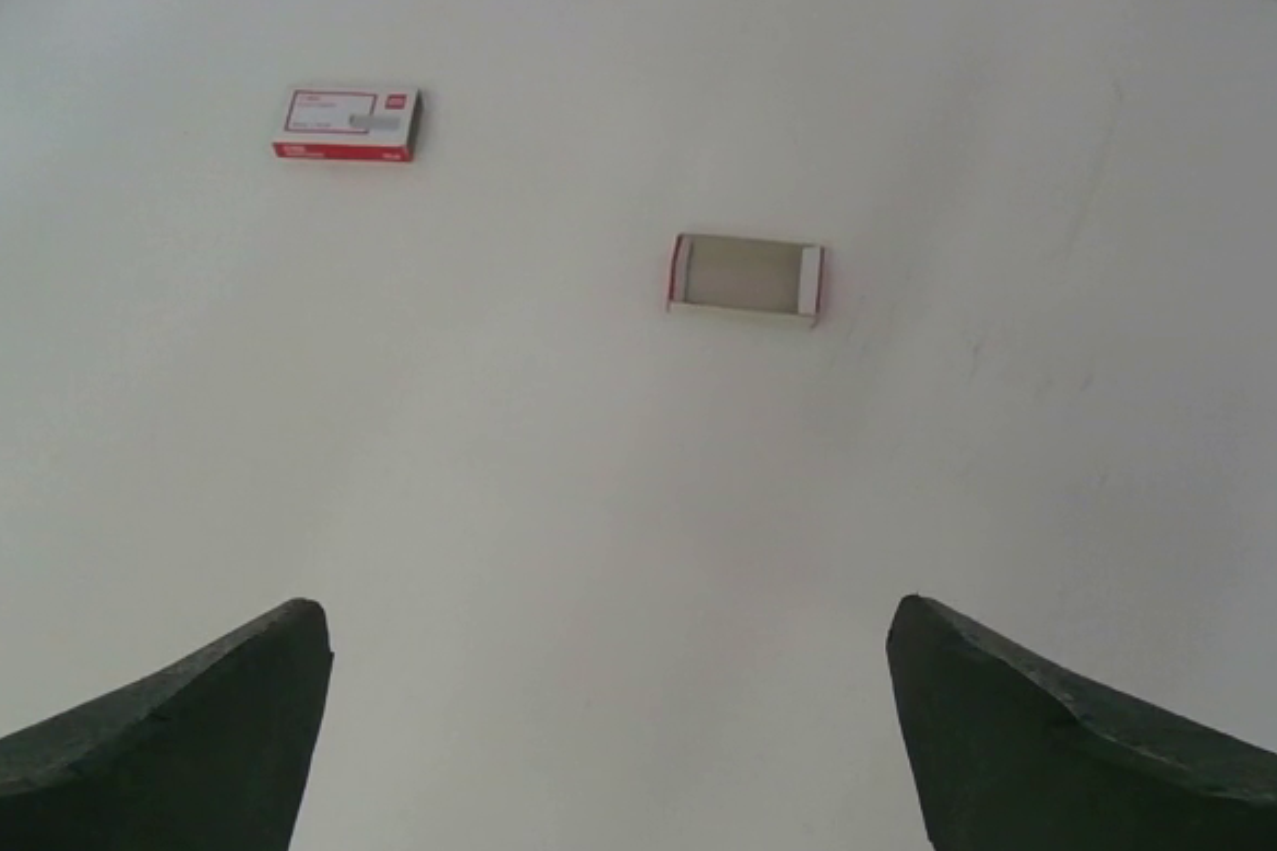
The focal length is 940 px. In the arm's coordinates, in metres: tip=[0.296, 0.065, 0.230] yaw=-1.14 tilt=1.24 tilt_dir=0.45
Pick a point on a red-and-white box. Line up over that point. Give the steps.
Red-and-white box: at (342, 123)
Where the gripper would land: (648, 759)
Error right in the image ≈ -0.145 m
Error up in the image ≈ 0.303 m
Image right, in the arm's axes = (cos(yaw), sin(yaw)) = (cos(-1.14), sin(-1.14)) = (0.418, -0.909)
Image up, in the arm's axes = (-sin(yaw), cos(yaw)) = (0.909, 0.418)
Move = error right · image right + error up · image up = -0.145 · (0.418, -0.909) + 0.303 · (0.909, 0.418) = (0.215, 0.258) m
Target = tip + move = (0.296, 0.065) + (0.215, 0.258) = (0.511, 0.323) m
Distance to move = √(0.215² + 0.258²) = 0.336 m
Lined up before the move (within 0.02 m)? 0.336 ≥ 0.02, so no
